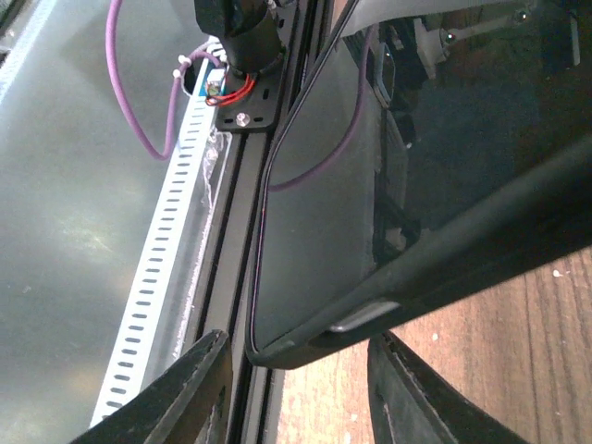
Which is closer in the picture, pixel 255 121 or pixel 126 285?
pixel 126 285

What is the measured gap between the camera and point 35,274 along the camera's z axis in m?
0.39

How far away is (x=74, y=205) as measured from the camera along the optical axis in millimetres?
419

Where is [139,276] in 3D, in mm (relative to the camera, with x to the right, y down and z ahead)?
(-154, 54, 358)

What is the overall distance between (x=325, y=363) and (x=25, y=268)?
0.35 meters

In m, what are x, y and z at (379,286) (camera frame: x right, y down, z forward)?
(0.012, 0.009, 0.050)

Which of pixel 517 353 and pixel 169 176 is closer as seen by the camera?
pixel 517 353

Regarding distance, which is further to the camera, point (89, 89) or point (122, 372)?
point (89, 89)

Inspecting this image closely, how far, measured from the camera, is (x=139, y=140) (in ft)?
1.43

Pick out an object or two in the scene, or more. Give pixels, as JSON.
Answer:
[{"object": "glossy phone screen", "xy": [351, 203]}]

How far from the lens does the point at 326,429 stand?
26.7 centimetres

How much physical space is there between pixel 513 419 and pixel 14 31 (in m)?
0.87

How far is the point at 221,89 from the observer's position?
0.41 m

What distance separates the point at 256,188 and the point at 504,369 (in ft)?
0.85

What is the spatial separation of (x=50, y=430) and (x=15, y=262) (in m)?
0.19

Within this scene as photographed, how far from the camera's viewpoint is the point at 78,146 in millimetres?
459

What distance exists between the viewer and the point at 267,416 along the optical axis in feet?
0.92

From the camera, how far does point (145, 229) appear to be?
379 millimetres
